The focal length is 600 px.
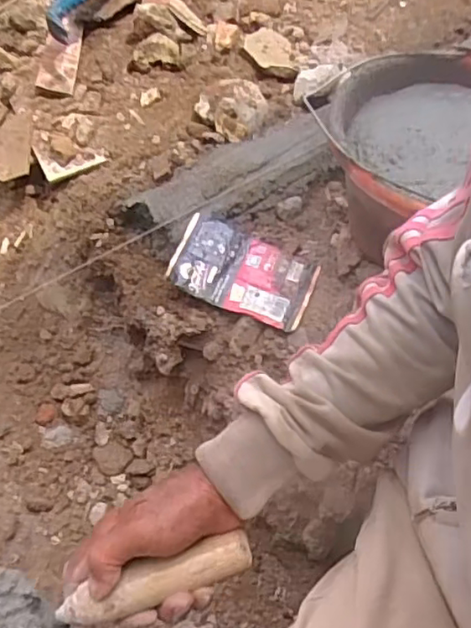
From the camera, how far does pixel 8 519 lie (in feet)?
2.17

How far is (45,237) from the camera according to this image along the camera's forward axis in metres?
0.84

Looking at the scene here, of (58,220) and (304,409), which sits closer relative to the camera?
(304,409)

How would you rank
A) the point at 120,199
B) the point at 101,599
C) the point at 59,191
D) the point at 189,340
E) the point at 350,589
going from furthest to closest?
the point at 59,191
the point at 120,199
the point at 189,340
the point at 101,599
the point at 350,589

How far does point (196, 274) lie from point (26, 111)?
38.5 centimetres

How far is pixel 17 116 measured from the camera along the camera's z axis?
2.758 feet

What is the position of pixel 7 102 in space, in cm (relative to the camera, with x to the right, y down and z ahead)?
(-32.8, -30.5, 86.9)

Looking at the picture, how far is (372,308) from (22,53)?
0.74m

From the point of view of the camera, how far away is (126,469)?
746 millimetres

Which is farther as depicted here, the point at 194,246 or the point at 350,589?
the point at 194,246

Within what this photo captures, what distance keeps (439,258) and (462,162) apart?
9.55 inches

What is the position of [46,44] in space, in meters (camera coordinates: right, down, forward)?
(-0.281, -0.401, 0.892)

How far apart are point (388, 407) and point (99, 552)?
22.0cm

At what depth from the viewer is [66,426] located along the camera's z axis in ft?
2.56

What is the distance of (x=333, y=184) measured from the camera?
78.5 cm

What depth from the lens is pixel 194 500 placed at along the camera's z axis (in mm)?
401

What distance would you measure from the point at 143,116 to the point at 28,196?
0.21m

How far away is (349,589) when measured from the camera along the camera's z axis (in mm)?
358

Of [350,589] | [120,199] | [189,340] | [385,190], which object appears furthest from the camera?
[120,199]

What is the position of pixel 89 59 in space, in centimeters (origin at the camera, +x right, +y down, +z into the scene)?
(-21.5, -37.6, 88.3)

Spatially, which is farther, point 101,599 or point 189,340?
point 189,340

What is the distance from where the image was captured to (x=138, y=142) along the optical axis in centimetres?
82.2

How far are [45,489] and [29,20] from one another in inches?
26.93
